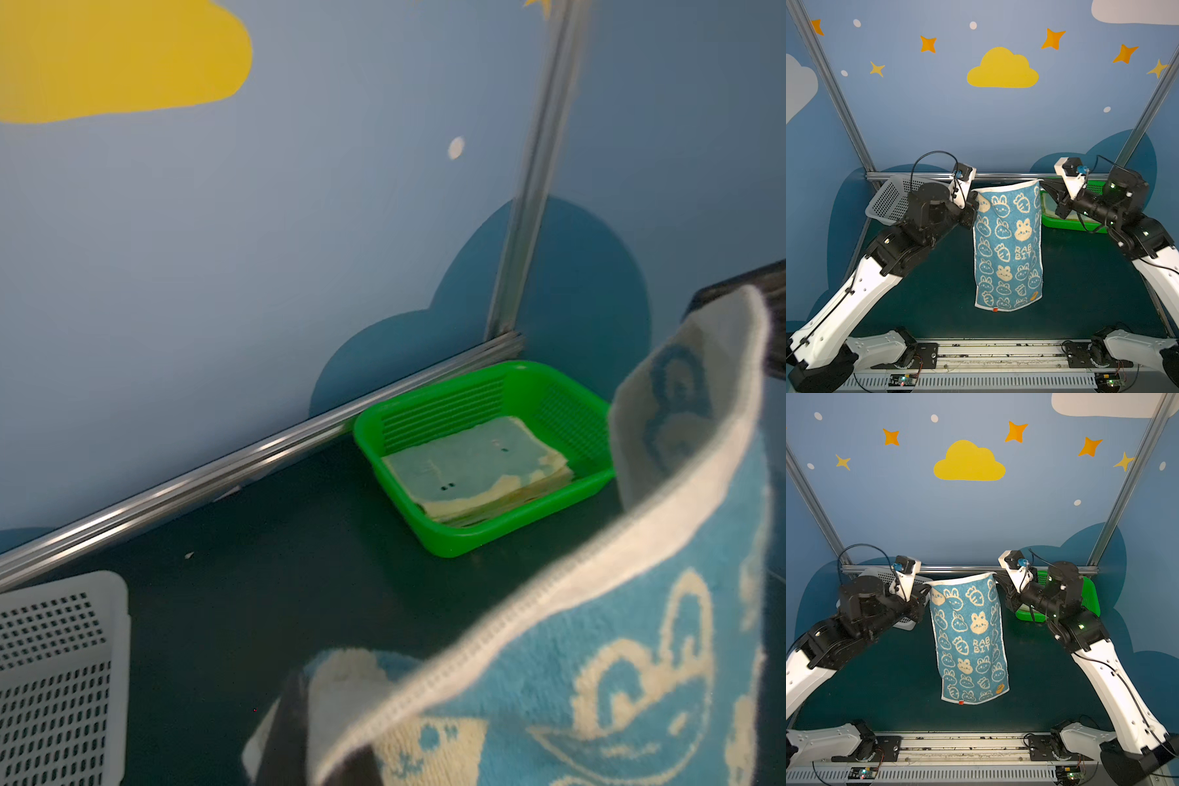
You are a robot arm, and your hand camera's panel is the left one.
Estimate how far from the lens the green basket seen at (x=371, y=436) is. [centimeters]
The green basket seen at (x=371, y=436) lies at roughly 68.5 centimeters from the camera.
